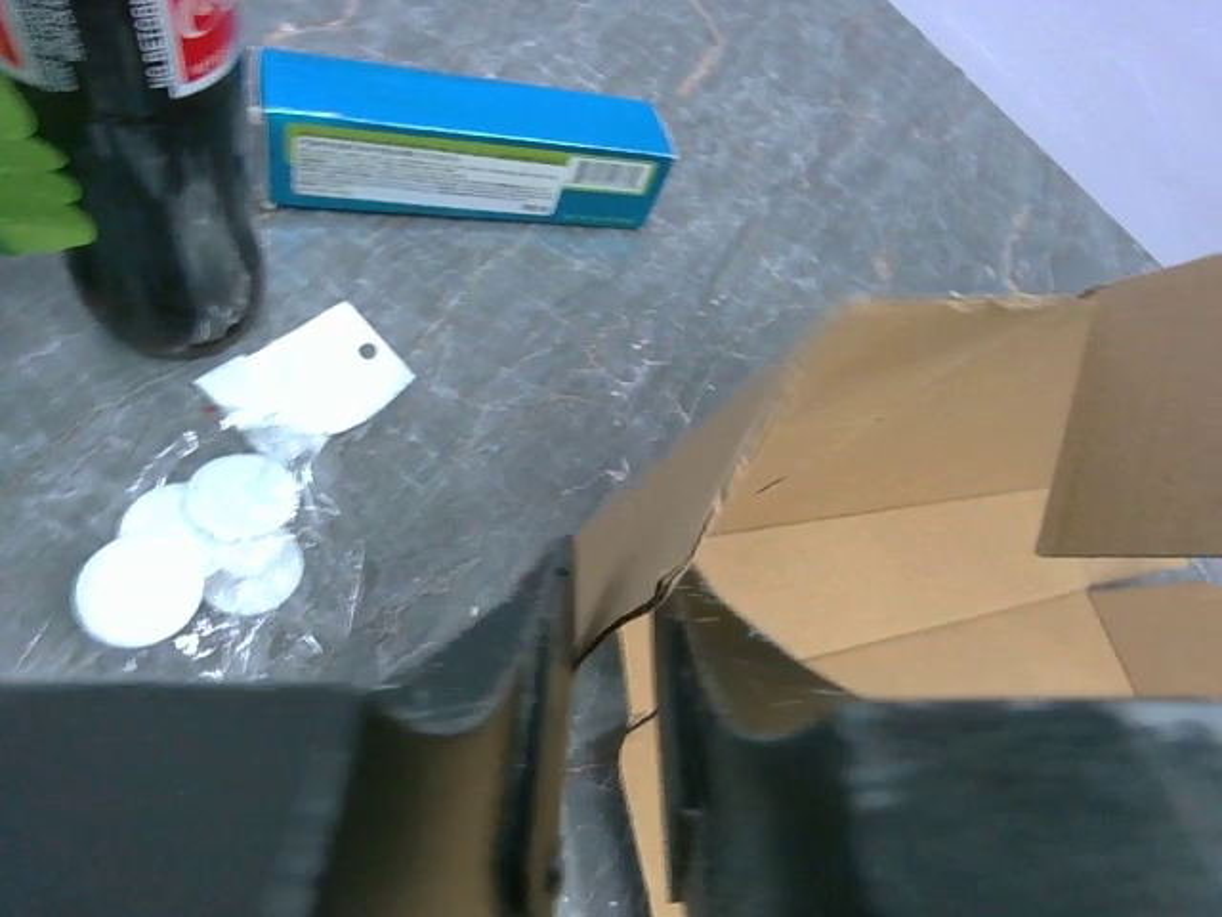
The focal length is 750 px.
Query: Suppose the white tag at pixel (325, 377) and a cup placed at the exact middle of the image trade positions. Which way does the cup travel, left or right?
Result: left
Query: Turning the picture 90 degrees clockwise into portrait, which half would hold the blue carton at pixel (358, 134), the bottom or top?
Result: top
